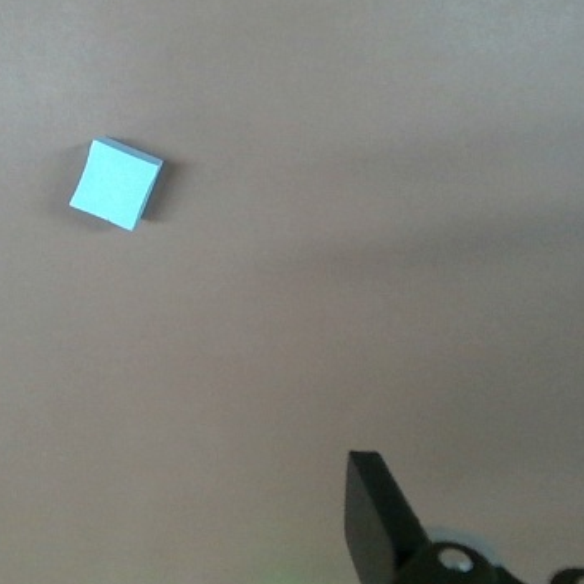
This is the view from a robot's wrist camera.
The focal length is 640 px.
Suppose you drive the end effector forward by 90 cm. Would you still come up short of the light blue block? no
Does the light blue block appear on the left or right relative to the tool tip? left
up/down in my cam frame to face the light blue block up
